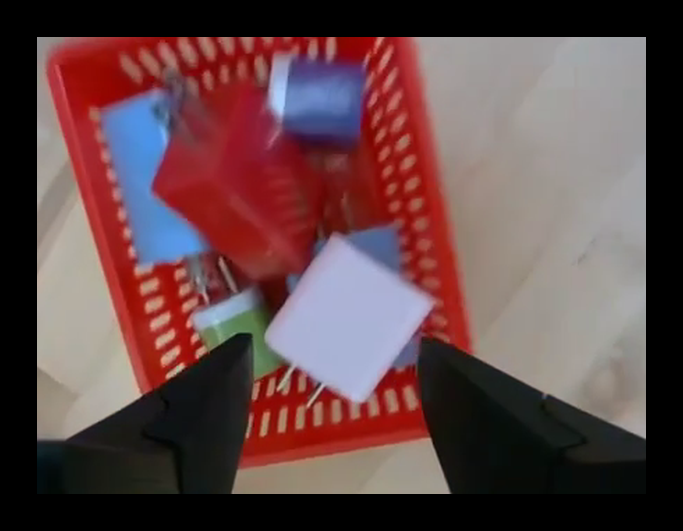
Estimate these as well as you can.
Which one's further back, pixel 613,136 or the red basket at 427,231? pixel 613,136
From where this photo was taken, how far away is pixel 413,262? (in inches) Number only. 6.4
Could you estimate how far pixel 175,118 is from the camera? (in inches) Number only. 5.7
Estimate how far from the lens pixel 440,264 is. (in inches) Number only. 5.8
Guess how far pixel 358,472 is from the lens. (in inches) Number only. 8.5
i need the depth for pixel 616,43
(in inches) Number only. 7.6
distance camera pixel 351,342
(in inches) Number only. 5.8
